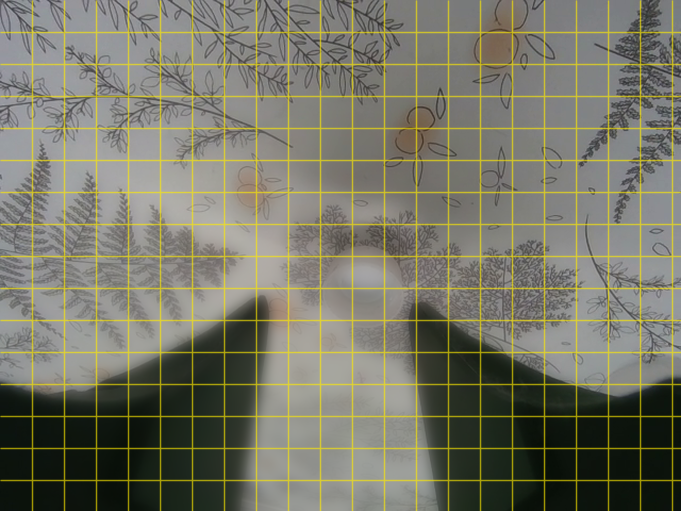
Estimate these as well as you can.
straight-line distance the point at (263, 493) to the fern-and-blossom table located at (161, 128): 235 mm.
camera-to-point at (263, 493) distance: 270 mm.
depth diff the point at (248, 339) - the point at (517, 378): 38 mm.
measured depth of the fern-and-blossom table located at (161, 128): 146 mm.
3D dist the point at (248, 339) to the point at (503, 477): 74 mm.
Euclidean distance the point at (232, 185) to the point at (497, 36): 100 mm.
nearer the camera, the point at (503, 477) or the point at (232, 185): The point at (503, 477).
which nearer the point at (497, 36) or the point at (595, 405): The point at (595, 405).
